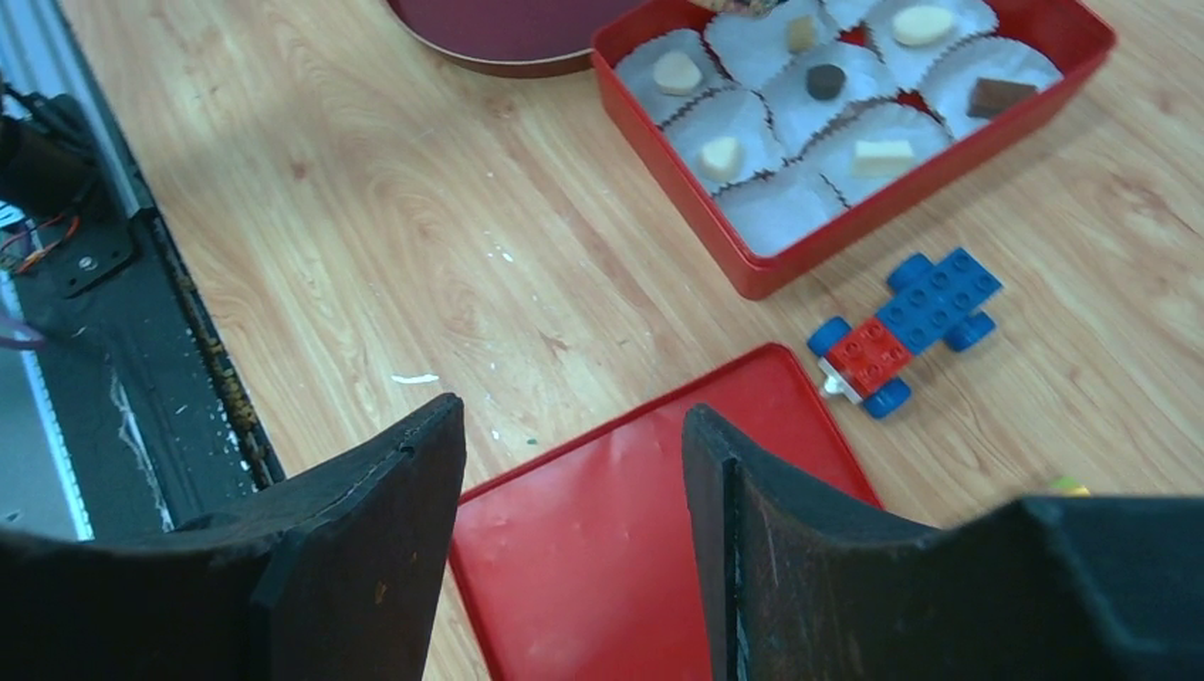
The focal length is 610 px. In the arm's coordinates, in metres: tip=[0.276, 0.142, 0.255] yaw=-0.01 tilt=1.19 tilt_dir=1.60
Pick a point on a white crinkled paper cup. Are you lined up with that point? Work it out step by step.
White crinkled paper cup: pixel (988, 57)
Going straight down, the gripper lands at: (636, 482)
Gap right in the picture ≈ 0.241 m
Gap up in the picture ≈ 0.266 m
Picture right, in the arm's axes = (cos(yaw), sin(yaw)) = (cos(-0.01), sin(-0.01)) = (1.000, -0.010)
Picture up, in the arm's axes = (-sin(yaw), cos(yaw)) = (0.010, 1.000)
Move = gap right × picture right + gap up × picture up = 0.241 × (1.000, -0.010) + 0.266 × (0.010, 1.000) = (0.244, 0.264) m
Target = tip + move = (0.276, 0.142) + (0.244, 0.264) = (0.520, 0.406) m
Distance to move = √(0.244² + 0.264²) = 0.359 m
Lined up (within 0.02 m)? 0.359 ≥ 0.02, so no
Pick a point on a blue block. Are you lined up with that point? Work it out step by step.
Blue block: pixel (942, 298)
Going straight down, the gripper lands at: (636, 482)
Gap right in the picture ≈ 0.174 m
Gap up in the picture ≈ 0.092 m
Picture right, in the arm's axes = (cos(yaw), sin(yaw)) = (cos(-0.01), sin(-0.01)) = (1.000, -0.010)
Picture up, in the arm's axes = (-sin(yaw), cos(yaw)) = (0.010, 1.000)
Move = gap right × picture right + gap up × picture up = 0.174 × (1.000, -0.010) + 0.092 × (0.010, 1.000) = (0.175, 0.090) m
Target = tip + move = (0.276, 0.142) + (0.175, 0.090) = (0.451, 0.232) m
Distance to move = √(0.175² + 0.090²) = 0.197 m
Lined up (within 0.02 m)? 0.197 ≥ 0.02, so no
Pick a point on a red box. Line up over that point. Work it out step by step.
Red box: pixel (1064, 31)
Going straight down, the gripper lands at: (636, 482)
Gap right in the picture ≈ 0.273 m
Gap up in the picture ≈ 0.261 m
Picture right, in the arm's axes = (cos(yaw), sin(yaw)) = (cos(-0.01), sin(-0.01)) = (1.000, -0.010)
Picture up, in the arm's axes = (-sin(yaw), cos(yaw)) = (0.010, 1.000)
Move = gap right × picture right + gap up × picture up = 0.273 × (1.000, -0.010) + 0.261 × (0.010, 1.000) = (0.276, 0.258) m
Target = tip + move = (0.276, 0.142) + (0.276, 0.258) = (0.552, 0.400) m
Distance to move = √(0.276² + 0.258²) = 0.378 m
Already lined up (within 0.02 m)? 0.378 ≥ 0.02, so no
